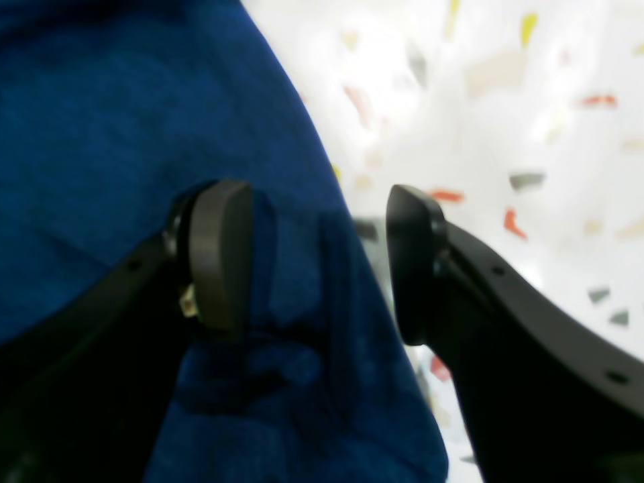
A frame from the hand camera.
depth of the counter at pixel (555,134) (cm): 11.6
estimated depth of point (221,77) (cm): 11.5
point (465,167) distance from viewpoint (cm): 12.2
